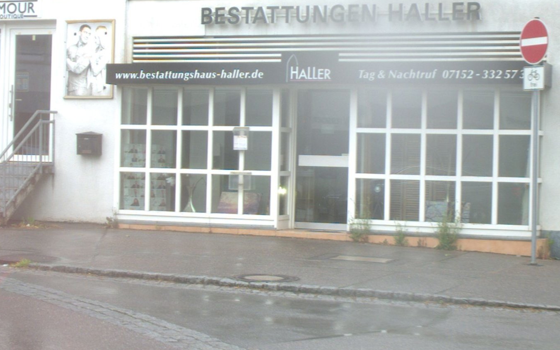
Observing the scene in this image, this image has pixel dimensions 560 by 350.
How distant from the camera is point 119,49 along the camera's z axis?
74.5 ft

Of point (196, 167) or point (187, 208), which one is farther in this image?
point (196, 167)

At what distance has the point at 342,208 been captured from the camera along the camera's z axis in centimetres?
2456

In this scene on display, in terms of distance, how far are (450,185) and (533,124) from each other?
59.1 inches

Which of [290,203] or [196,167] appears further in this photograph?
[196,167]

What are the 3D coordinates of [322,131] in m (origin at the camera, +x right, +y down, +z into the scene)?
(0.80, -0.80, 26.60)

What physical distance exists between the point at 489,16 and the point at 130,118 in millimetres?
5799

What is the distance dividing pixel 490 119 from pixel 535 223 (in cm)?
173

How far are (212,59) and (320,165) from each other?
8.06 ft

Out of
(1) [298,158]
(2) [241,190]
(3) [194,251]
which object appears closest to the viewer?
(3) [194,251]

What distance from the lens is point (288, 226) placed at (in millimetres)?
21268

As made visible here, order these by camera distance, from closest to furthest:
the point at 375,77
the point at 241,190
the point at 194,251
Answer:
the point at 194,251, the point at 375,77, the point at 241,190

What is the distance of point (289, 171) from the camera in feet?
69.7

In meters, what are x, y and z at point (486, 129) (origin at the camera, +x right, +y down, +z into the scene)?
(3.02, -0.66, 20.91)

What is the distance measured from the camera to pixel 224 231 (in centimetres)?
2162

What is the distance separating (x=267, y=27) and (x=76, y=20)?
334 cm

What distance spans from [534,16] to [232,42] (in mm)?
4856

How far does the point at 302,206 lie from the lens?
21813 millimetres

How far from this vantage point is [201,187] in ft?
73.2

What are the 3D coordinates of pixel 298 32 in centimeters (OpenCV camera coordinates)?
(28, -215, 2166)

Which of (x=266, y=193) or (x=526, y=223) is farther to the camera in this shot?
(x=266, y=193)

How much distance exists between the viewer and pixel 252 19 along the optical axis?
21726 mm

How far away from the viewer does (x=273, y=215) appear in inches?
842
